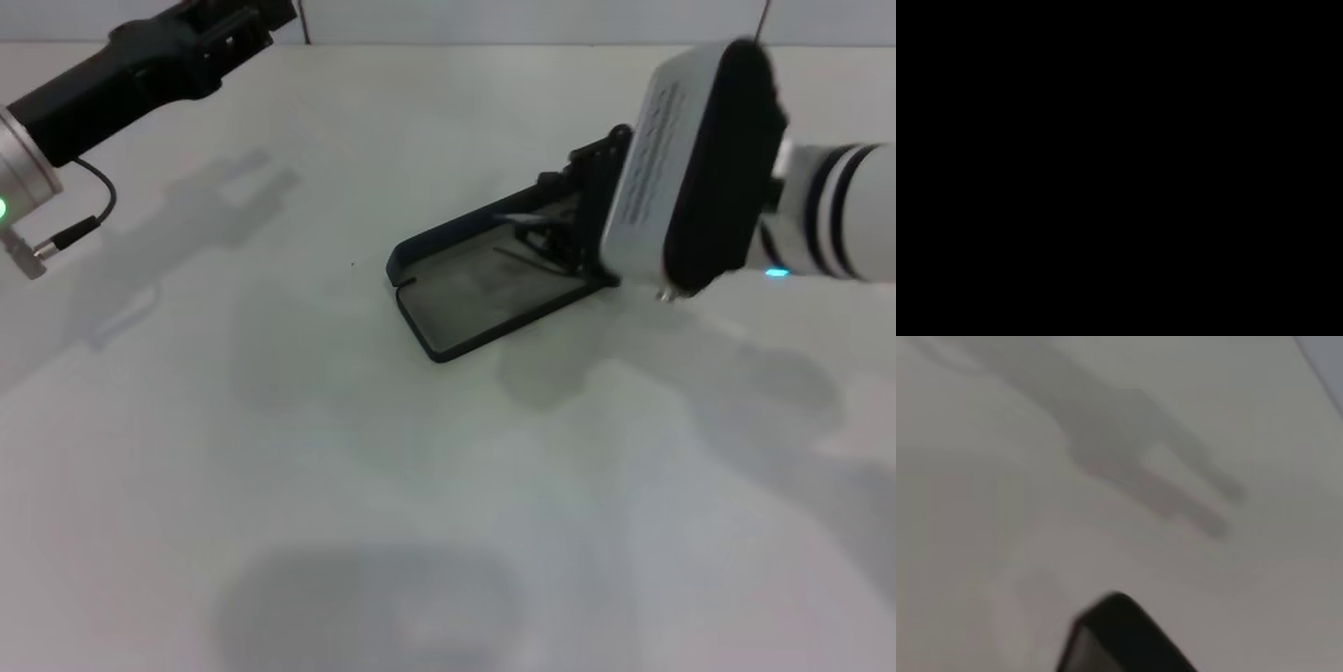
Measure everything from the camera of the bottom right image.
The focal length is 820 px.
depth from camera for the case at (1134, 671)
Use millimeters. 211 millimeters from the camera.
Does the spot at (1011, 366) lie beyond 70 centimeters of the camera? No.
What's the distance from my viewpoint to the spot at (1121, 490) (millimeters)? About 365 millimeters.
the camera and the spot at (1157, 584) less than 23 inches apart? Yes.
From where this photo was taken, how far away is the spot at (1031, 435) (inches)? 14.1 inches.
